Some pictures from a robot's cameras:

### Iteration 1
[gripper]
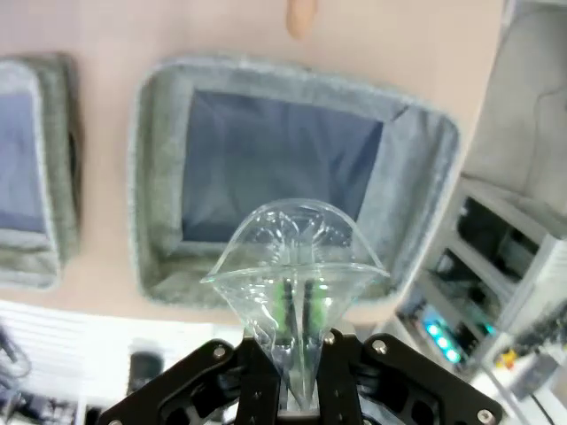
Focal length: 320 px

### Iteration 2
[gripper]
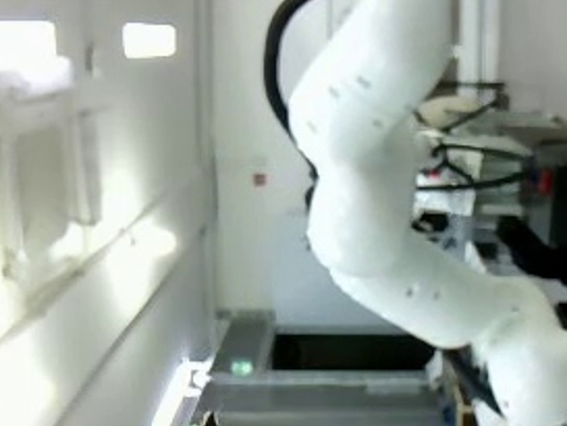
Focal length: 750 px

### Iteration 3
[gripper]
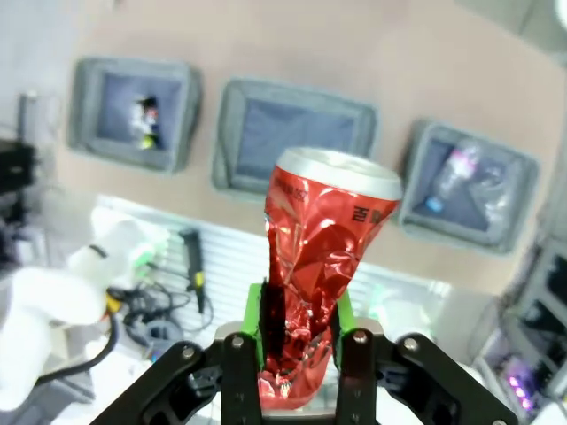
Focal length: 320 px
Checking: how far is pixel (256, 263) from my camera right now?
~0.881 m.
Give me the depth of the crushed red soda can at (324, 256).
~0.113 m.
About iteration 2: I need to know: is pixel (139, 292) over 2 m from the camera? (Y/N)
Y.
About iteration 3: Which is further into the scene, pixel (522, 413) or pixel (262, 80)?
Pixel (522, 413).
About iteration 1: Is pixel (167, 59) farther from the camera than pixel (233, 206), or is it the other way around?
Pixel (233, 206).
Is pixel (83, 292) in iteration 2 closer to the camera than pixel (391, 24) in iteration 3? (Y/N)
N.
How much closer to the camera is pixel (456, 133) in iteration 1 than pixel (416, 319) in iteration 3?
0.500 m.
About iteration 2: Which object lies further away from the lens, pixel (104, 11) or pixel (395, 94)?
Pixel (104, 11).
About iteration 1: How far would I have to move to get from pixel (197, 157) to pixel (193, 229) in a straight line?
~0.080 m.
